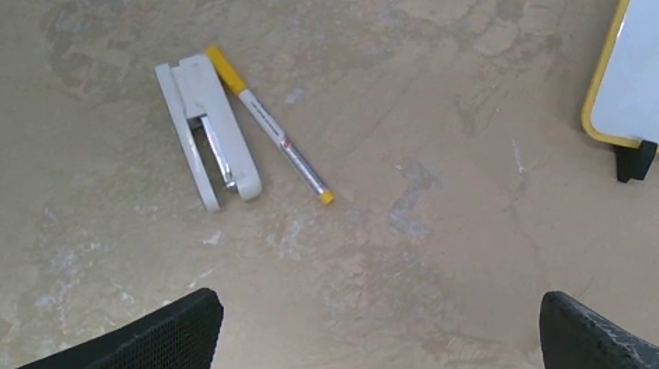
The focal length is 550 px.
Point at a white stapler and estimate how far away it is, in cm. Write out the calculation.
Pixel: (193, 90)
Opposite edges: (183, 59), (230, 188)
Span in pixels = sqrt((230 - 183)^2 + (188 - 59)^2) = 137 px
True span ≈ 9.3 cm
Distance from the camera = focal length * true span / span in pixels = 550 * 9.3 / 137 = 37.3 cm
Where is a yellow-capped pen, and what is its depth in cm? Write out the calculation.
Pixel: (227, 71)
Opposite edges: (207, 48), (329, 203)
Span in pixels = sqrt((329 - 207)^2 + (203 - 48)^2) = 197 px
True span ≈ 14.2 cm
Distance from the camera = focal length * true span / span in pixels = 550 * 14.2 / 197 = 39.6 cm
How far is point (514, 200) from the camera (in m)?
0.426
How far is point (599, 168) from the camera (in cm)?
44.6
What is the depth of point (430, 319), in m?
0.396
